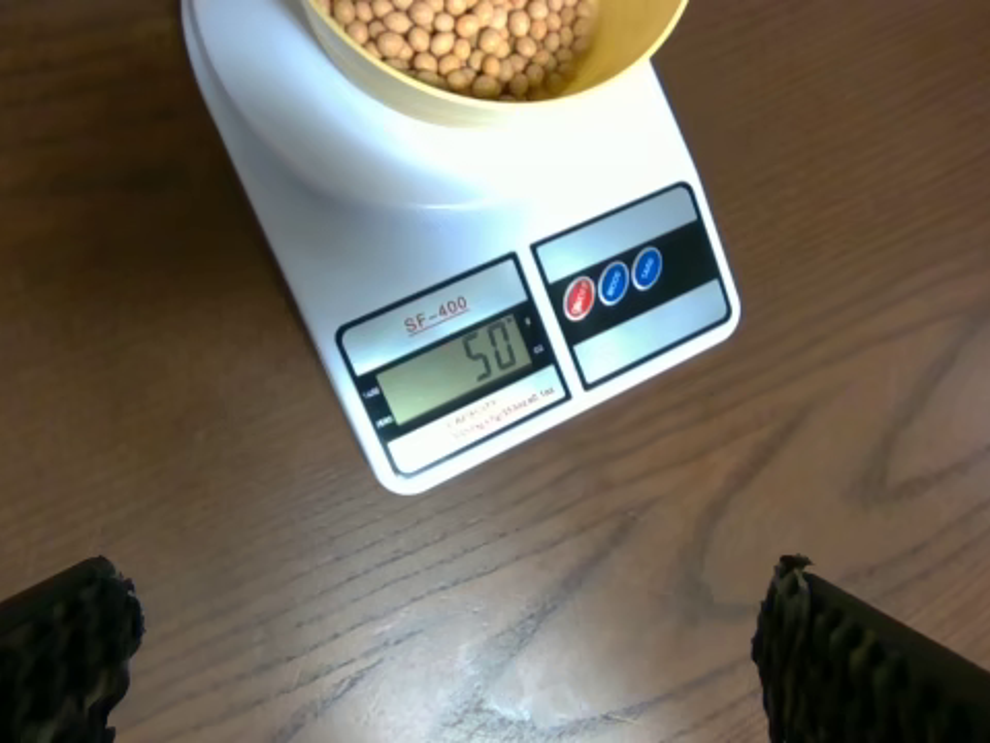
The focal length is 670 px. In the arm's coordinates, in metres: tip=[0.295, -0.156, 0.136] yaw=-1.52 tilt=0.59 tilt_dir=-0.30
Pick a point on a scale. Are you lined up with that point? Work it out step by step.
Scale: pixel (502, 254)
Spot straight below the gripper: (361, 504)
Gap right in the image ≈ 0.042 m
Gap up in the image ≈ 0.086 m
Image right, in the arm's axes = (cos(yaw), sin(yaw)) = (cos(-1.52), sin(-1.52)) = (0.051, -0.999)
Image up, in the arm's axes = (-sin(yaw), cos(yaw)) = (0.999, 0.051)
Move = gap right × image right + gap up × image up = 0.042 × (0.051, -0.999) + 0.086 × (0.999, 0.051) = (0.088, -0.038) m
Goal = tip + move = (0.295, -0.156) + (0.088, -0.038) = (0.383, -0.194) m
Distance to move = √(0.088² + (-0.038)²) = 0.096 m
Lined up (within 0.02 m)? 0.096 ≥ 0.02, so no
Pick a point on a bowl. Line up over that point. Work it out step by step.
Bowl: pixel (411, 95)
Spot straight below the gripper: (361, 504)
Gap right in the image ≈ 0.003 m
Gap up in the image ≈ 0.109 m
Image right, in the arm's axes = (cos(yaw), sin(yaw)) = (cos(-1.52), sin(-1.52)) = (0.051, -0.999)
Image up, in the arm's axes = (-sin(yaw), cos(yaw)) = (0.999, 0.051)
Move = gap right × image right + gap up × image up = 0.003 × (0.051, -0.999) + 0.109 × (0.999, 0.051) = (0.109, 0.003) m
Goal = tip + move = (0.295, -0.156) + (0.109, 0.003) = (0.404, -0.153) m
Distance to move = √(0.109² + 0.003²) = 0.109 m
Lined up to begin with (within 0.02 m)? 0.109 ≥ 0.02, so no
